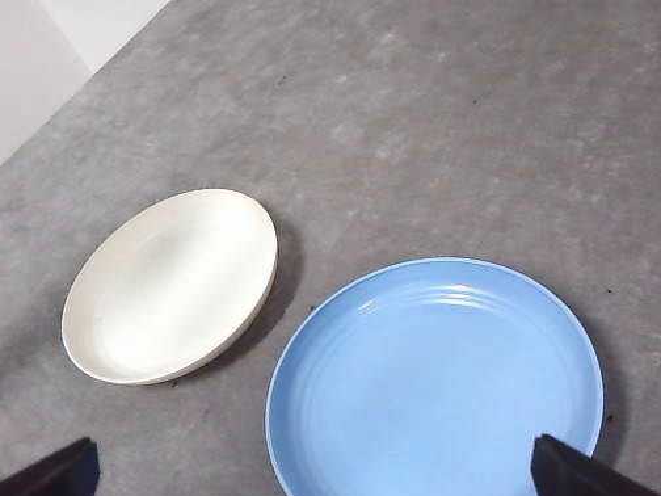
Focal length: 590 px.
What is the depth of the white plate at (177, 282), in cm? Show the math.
Physical size ≈ 19.6 cm
Opposite edges: (86, 373), (256, 203)
Size in the image = √((256 − 86)² + (373 − 203)²) = 240 px
Depth = focal length × physical size ÷ size in the image = 590 × 19.6 ÷ 240 = 48.2 cm
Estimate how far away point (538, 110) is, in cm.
48.6
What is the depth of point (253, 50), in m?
0.713
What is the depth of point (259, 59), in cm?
69.6
